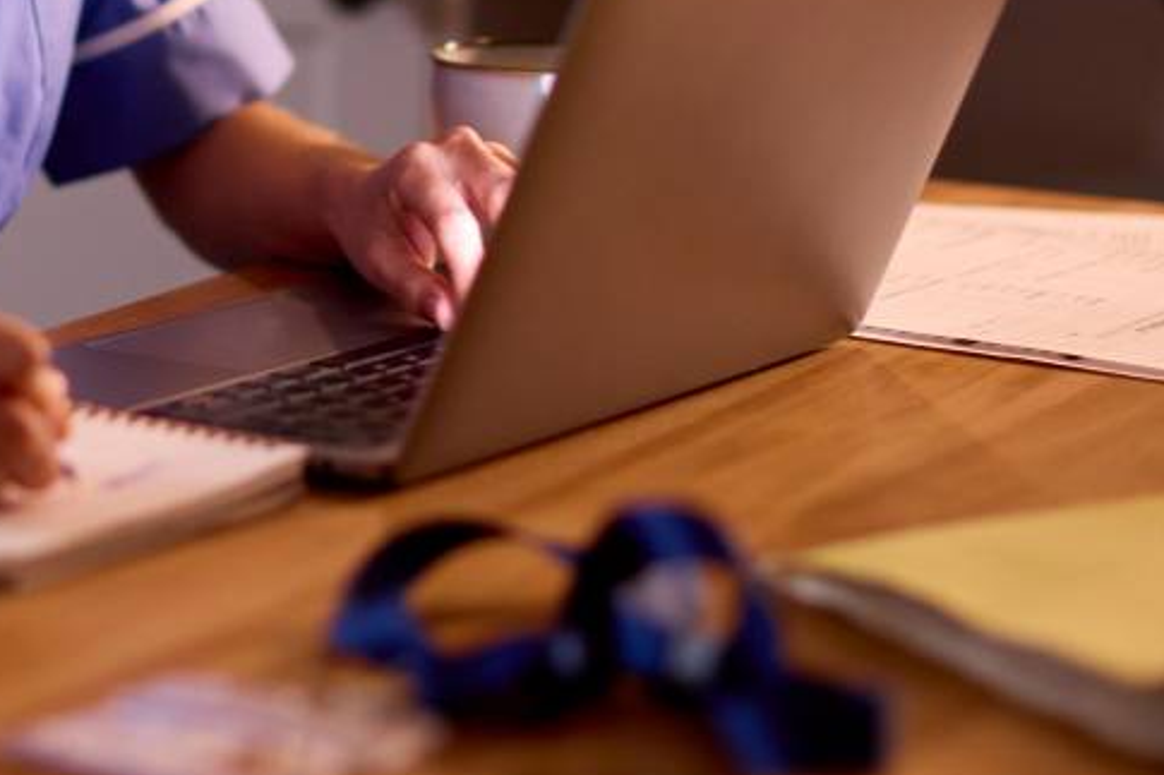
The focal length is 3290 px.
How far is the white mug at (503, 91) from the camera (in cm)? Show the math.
Edges: (430, 83), (554, 83)
Actual span ≈ 5.3 cm
Apparent span = 554 - 430 = 124 px
Depth = focal length × actual span / apparent span = 3290 × 5.3 / 124 = 140.6 cm
